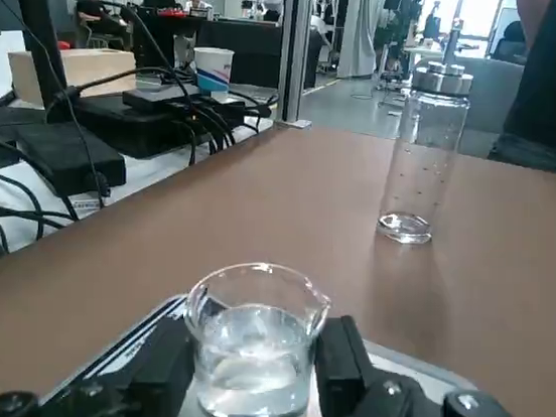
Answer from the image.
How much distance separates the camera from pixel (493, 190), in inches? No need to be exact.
22 in.
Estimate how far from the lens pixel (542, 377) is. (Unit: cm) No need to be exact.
25 cm.
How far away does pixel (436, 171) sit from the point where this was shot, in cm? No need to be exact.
37 cm.
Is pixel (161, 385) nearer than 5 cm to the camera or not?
No.
